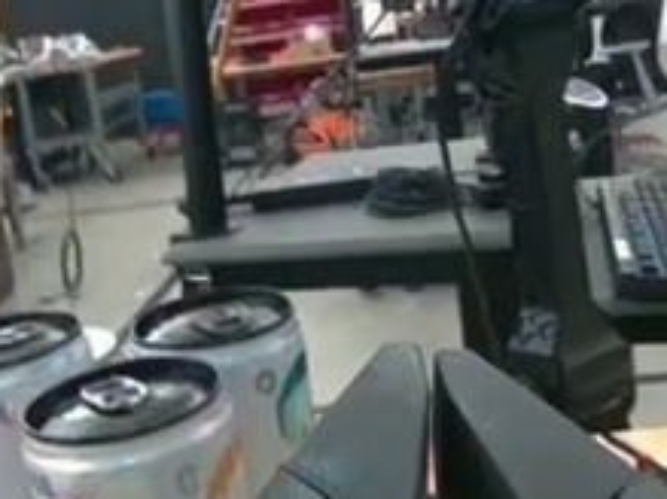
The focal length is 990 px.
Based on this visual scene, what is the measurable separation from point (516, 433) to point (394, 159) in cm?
135.1

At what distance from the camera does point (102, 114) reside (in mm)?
5374

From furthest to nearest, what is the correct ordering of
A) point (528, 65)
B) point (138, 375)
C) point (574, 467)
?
point (528, 65) > point (138, 375) > point (574, 467)

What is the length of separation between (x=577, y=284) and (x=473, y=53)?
0.174m

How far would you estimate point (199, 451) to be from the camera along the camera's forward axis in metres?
0.254

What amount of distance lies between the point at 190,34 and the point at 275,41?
12.489 ft

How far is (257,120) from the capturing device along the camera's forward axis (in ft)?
15.708

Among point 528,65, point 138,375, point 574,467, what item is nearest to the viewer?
point 574,467

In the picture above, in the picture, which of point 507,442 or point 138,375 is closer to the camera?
point 507,442

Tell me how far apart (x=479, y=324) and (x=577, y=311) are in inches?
14.94

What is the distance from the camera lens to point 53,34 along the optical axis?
5.269 m

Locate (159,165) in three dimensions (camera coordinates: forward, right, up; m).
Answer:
(5.498, -0.966, 0.469)

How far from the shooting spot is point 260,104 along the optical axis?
4.912 m

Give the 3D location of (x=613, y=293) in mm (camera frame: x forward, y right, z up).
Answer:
(1032, 293, -46)

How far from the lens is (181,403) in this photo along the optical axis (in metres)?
0.262

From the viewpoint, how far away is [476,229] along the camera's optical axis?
106.9 cm

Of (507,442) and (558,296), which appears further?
(558,296)

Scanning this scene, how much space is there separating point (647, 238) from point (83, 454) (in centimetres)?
96.3

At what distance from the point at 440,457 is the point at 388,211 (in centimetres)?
109.9

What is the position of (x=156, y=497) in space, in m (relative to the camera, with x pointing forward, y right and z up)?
(0.249, -0.044, -0.062)

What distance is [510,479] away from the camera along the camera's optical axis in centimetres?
7.4

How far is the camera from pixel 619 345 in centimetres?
70.3
